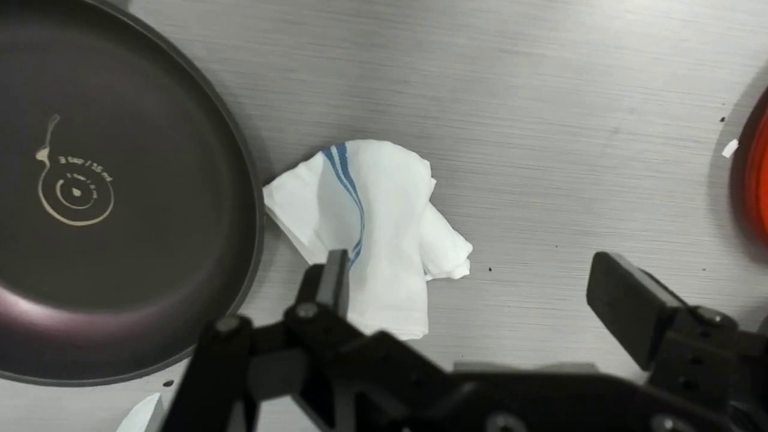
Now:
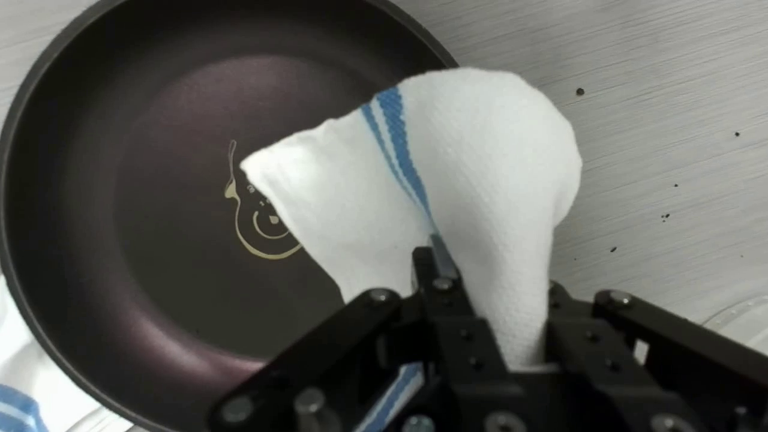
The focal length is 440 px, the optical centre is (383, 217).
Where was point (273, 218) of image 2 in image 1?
[76, 191]
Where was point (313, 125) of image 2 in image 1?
[136, 131]
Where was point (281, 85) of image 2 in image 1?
[115, 87]
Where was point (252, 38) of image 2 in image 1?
[97, 39]
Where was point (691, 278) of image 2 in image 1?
hidden
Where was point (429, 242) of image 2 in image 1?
moved
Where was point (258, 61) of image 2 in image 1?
[98, 59]
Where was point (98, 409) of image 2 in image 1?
out of view
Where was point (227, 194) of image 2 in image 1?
[38, 156]
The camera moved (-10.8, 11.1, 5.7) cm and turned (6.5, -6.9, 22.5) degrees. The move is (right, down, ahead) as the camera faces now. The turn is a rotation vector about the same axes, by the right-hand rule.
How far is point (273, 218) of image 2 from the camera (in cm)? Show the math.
In image 1: (76, 191)
Lens distortion: small
With the camera's turn undone = (76, 191) rotated by (-6.5, 6.9, -22.5) degrees = (166, 343)
Parallax in y = 343 - 218 = 125 px
Pixels from centre = 343 - 217 = 126 px
Depth = (focal length · move down - pixels from centre · move ahead) / parallax = (440 · 11.1 - 126 · 5.7) / 125 = (4884 - 718.2) / 125 = 4165.8 / 125 = 33.3 cm
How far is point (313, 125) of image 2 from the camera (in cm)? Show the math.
In image 1: (136, 131)
Lens distortion: small
With the camera's turn undone = (136, 131) rotated by (-6.5, 6.9, -22.5) degrees = (198, 269)
Parallax in y = 269 - 125 = 144 px
Pixels from centre = 269 - 217 = 52 px
Depth = (focal length · move down - pixels from centre · move ahead) / parallax = (440 · 11.1 - 52 · 5.7) / 144 = (4884 - 296.4) / 144 = 4587.6 / 144 = 31.9 cm
